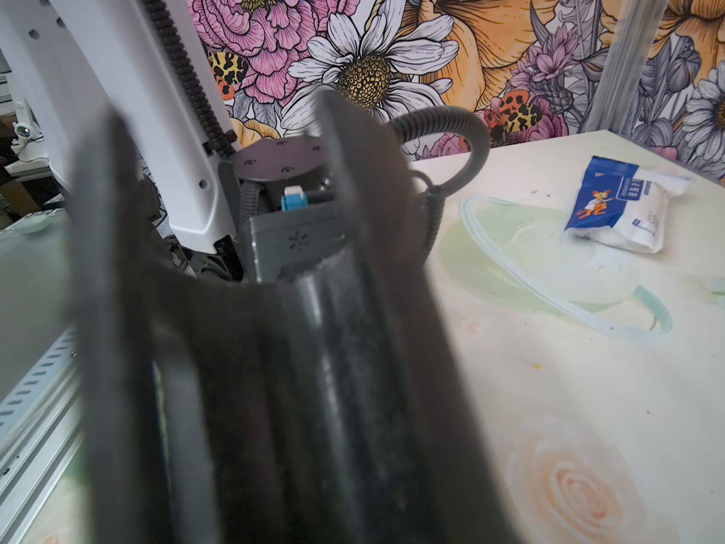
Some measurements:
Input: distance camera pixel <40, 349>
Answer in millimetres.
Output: 355 millimetres.
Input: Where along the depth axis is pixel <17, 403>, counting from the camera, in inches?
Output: 11.6 inches.
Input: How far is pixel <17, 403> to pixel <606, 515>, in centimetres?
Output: 51.1 centimetres.
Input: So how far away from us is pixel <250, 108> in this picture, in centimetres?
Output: 58.0 centimetres.
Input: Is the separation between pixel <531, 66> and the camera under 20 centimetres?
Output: Nope.
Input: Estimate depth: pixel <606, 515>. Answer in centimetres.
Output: 17.8 centimetres.
